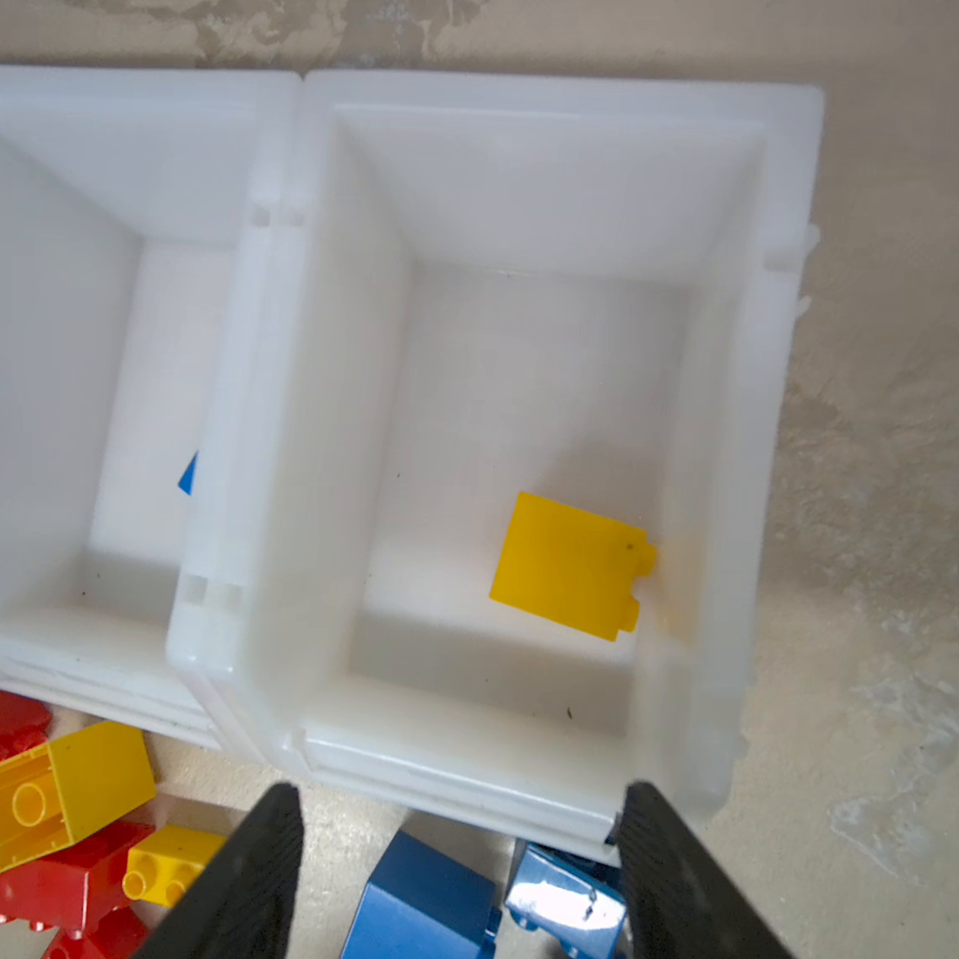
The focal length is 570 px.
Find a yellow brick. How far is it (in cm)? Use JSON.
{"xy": [176, 853], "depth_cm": 20.6}
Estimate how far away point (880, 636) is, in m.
0.180
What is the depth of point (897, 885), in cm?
17.5
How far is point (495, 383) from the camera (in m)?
0.206
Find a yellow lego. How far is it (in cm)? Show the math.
Pixel: (575, 557)
Endpoints: (504, 546), (631, 586)
Span in the image = sqrt((631 - 504)^2 + (586 - 546)^2) = 133 px
Real span: about 3.8 cm
Depth = focal length * real span / span in the image = 570 * 3.8 / 133 = 16.3 cm
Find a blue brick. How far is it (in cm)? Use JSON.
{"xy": [417, 955], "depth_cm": 17.1}
